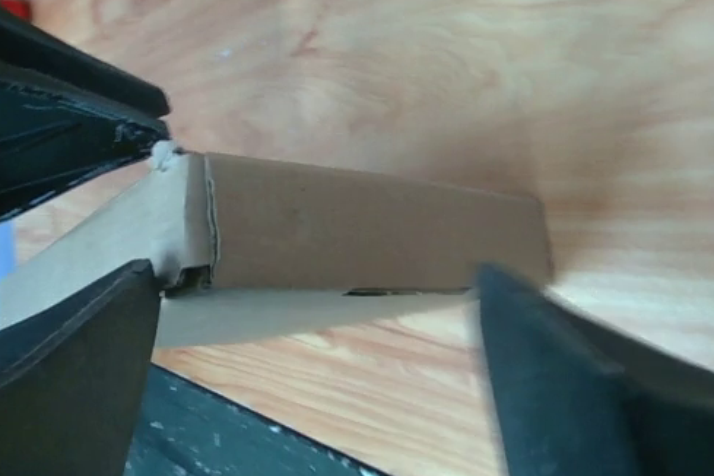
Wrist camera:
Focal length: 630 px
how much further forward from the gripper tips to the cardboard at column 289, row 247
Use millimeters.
It's 6 mm.
